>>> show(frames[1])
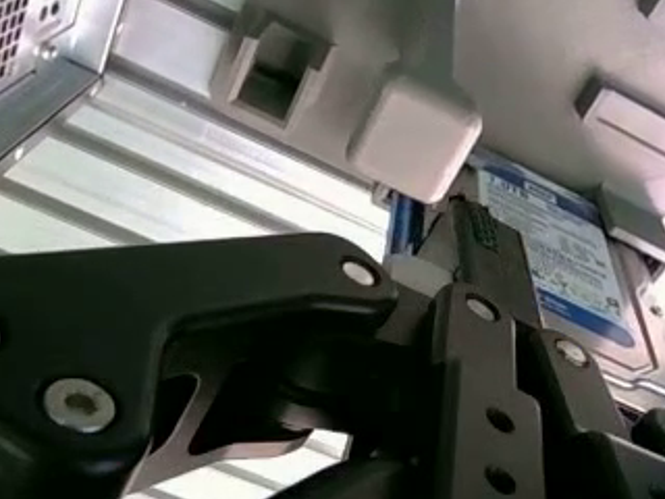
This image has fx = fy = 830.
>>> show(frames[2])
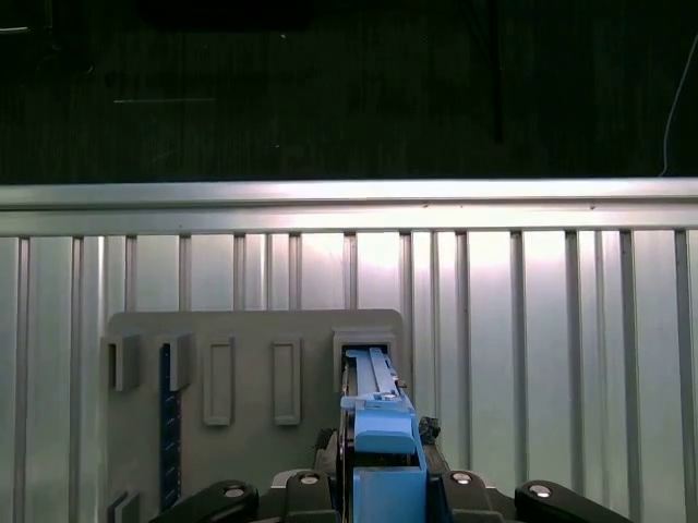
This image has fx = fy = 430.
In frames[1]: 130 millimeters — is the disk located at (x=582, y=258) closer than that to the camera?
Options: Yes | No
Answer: No
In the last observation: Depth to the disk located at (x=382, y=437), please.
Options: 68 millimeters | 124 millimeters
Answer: 124 millimeters
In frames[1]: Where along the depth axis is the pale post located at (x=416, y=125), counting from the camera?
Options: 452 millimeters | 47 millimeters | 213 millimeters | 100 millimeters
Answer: 213 millimeters
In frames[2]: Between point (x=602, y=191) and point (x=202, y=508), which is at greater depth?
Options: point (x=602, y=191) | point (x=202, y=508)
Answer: point (x=602, y=191)
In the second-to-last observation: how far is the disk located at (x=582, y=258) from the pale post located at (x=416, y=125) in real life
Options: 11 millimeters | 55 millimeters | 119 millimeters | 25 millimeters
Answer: 119 millimeters
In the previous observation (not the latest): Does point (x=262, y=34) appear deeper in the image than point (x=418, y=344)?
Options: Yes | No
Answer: Yes
